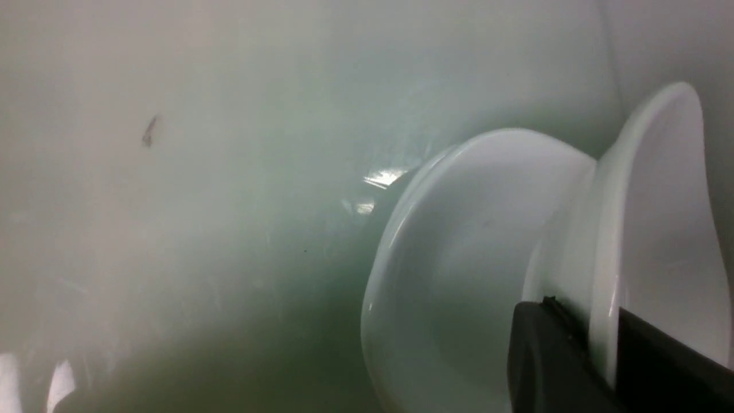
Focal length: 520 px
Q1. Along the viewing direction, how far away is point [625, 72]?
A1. about 26.1cm

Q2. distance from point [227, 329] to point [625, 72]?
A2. about 22.6cm

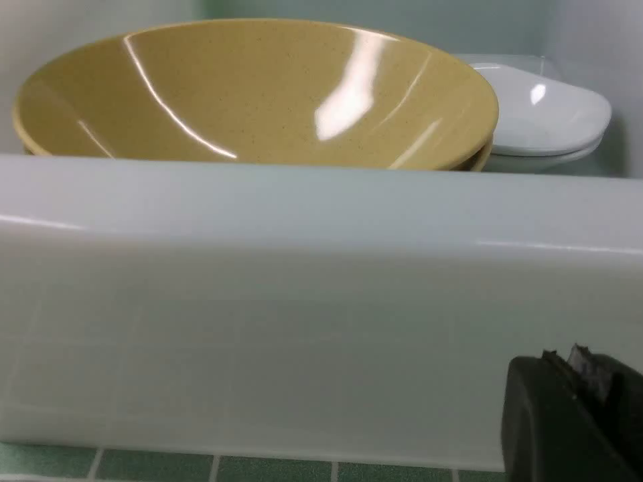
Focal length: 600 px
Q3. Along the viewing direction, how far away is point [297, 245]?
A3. about 14.5cm

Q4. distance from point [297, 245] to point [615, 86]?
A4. about 38.9cm

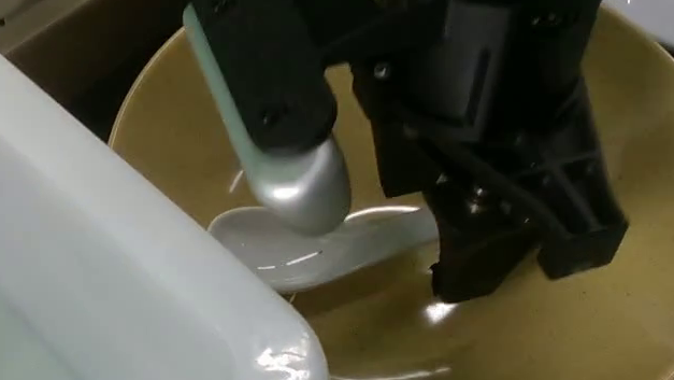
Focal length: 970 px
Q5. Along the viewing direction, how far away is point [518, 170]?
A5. about 29.2cm

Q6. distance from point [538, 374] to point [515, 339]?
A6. about 2.5cm

